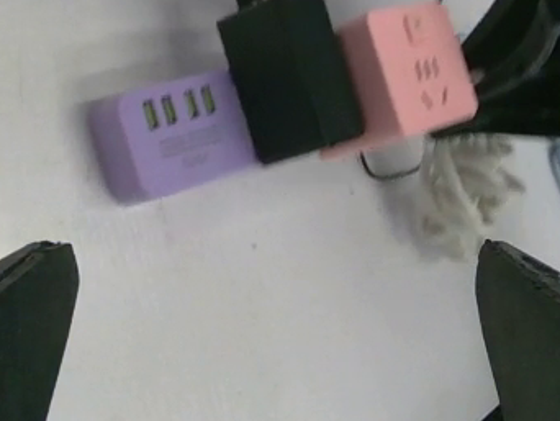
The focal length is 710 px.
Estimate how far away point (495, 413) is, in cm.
54.0
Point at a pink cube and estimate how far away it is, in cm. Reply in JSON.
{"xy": [401, 71], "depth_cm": 32.8}
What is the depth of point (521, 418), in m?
0.12
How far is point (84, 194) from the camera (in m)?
0.31
